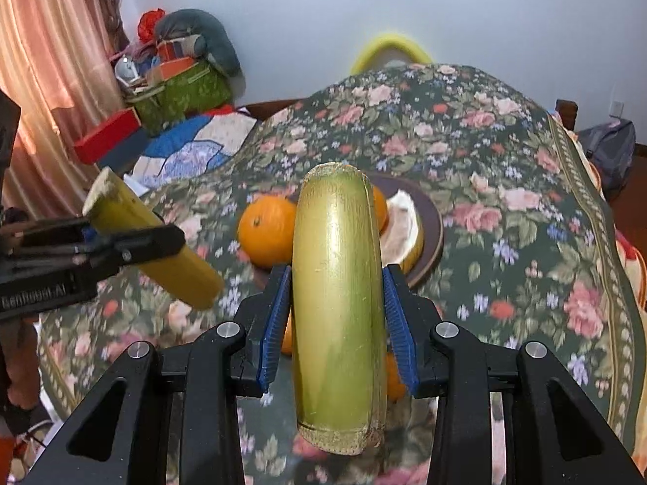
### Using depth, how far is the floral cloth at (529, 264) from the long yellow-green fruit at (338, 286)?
approx 23.5 centimetres

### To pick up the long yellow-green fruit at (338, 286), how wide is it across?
Roughly 3.2 centimetres.

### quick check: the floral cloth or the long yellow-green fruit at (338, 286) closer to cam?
The long yellow-green fruit, I think.

